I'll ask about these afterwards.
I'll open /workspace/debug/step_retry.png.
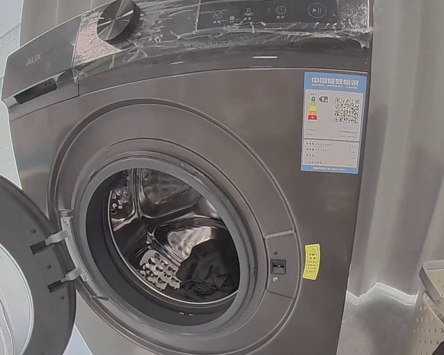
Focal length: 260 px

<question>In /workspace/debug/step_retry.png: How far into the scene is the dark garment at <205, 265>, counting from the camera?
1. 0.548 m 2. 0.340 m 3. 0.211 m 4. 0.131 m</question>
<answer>1.</answer>
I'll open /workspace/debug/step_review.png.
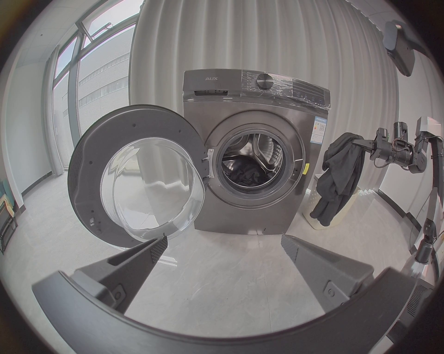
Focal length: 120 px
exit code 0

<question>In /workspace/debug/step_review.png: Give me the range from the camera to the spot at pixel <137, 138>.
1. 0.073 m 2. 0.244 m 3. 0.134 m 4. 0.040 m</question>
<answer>2.</answer>
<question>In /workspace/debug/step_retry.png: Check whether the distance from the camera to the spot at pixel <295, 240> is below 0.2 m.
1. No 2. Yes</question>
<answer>1.</answer>
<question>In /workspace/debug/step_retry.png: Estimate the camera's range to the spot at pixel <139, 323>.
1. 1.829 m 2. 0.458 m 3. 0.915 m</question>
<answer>2.</answer>
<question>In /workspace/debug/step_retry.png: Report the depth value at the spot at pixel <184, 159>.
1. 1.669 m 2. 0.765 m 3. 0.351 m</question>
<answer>3.</answer>
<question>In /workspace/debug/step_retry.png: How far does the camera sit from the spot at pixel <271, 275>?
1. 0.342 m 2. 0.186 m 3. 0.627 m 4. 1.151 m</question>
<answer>1.</answer>
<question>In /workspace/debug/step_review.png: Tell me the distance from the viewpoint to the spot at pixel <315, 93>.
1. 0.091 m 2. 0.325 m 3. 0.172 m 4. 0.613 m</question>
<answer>2.</answer>
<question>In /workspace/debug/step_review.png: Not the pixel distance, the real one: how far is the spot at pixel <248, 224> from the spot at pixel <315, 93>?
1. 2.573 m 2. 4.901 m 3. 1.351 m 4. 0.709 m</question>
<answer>4.</answer>
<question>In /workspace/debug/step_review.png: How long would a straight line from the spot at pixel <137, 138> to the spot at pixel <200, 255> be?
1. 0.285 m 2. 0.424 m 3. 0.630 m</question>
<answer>3.</answer>
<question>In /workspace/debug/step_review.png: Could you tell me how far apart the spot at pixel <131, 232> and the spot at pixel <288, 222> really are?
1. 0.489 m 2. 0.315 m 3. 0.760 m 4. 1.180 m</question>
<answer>3.</answer>
